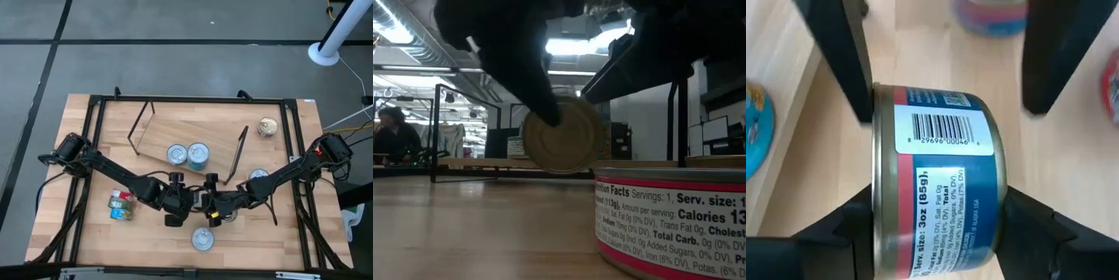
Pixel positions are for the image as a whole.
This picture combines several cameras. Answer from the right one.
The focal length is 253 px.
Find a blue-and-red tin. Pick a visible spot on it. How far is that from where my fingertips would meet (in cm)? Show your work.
Where the fingertips would meet: pixel (931, 186), depth ≈ 11.0 cm
Blue-and-red tin: pixel (936, 180), depth ≈ 7.4 cm
Ahead = object depth − fingertip depth = 7.4 − 11.0 = -3.6 cm
Right of the fingertips ≈ -0.2 cm
Down from the fingertips ≈ -0.8 cm
Total distance = √(ahead² + right² + down²) = √((-3.6)² + (-0.2)² + (-0.8)²) = 3.7 cm
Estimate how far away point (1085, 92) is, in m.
0.168
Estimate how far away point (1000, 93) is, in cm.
18.2
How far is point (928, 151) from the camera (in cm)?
7.5
